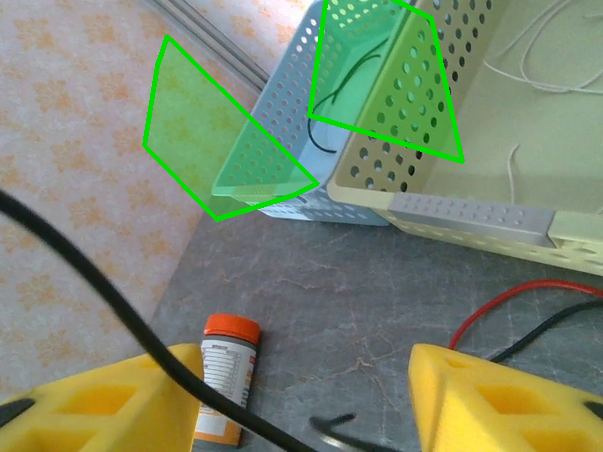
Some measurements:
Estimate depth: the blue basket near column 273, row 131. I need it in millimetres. 451 mm.
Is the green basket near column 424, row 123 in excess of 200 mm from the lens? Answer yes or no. Yes.
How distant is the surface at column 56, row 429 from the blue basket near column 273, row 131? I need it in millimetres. 420 mm.
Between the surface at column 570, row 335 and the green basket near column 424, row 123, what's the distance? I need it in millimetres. 174 mm.
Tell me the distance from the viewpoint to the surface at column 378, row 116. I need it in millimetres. 266 mm.
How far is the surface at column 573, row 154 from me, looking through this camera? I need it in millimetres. 218 mm.
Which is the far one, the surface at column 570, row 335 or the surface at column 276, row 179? The surface at column 276, row 179.
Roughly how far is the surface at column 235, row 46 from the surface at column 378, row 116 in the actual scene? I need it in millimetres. 573 mm.
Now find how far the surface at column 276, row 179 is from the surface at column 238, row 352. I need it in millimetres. 213 mm.
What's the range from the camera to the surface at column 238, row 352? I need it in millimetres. 325 mm.
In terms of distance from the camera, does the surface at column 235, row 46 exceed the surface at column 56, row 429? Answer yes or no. Yes.
